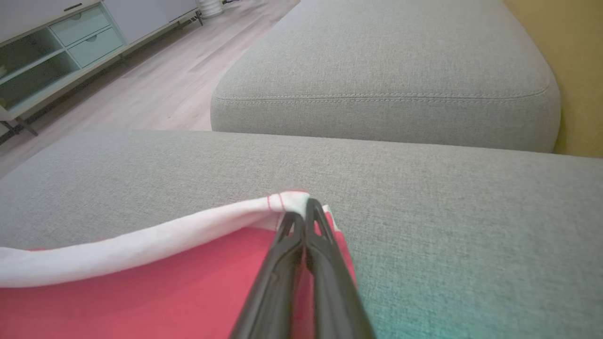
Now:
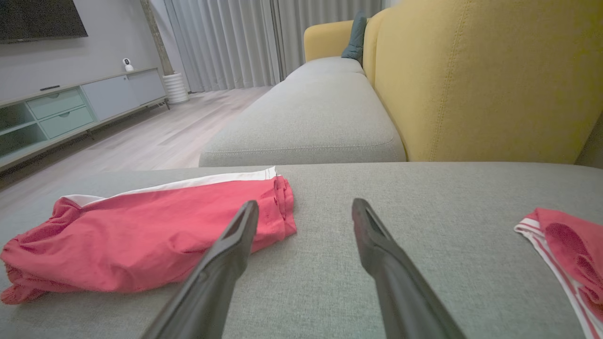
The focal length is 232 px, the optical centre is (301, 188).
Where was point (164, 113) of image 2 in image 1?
[197, 30]
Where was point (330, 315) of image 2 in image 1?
out of view
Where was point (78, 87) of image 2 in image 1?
[100, 4]
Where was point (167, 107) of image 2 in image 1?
[199, 22]
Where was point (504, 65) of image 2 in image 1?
out of view
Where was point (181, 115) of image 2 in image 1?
[214, 32]
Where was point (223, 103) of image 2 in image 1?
[260, 14]
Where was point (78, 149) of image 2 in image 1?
[114, 77]
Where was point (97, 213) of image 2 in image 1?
out of view
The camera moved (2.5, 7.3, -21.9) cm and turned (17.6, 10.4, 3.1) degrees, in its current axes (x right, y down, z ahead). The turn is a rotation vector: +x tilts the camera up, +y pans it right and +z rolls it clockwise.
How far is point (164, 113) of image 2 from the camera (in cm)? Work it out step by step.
In image 1: (197, 30)
Lens distortion: small
Corrected for the turn = (197, 30) rotated by (-17.6, -10.4, -3.1) degrees = (155, 115)
Disparity in x = 155 − 164 = -9 px, too small to triangulate
Depth ≈ 273.5 cm
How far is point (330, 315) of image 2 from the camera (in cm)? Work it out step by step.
In image 1: out of view, so can't triangulate
Depth ≈ 17.2 cm
